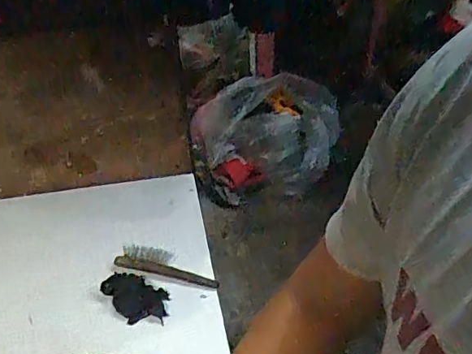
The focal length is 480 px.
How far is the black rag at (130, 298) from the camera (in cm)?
86.6
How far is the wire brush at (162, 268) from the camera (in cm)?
92.4
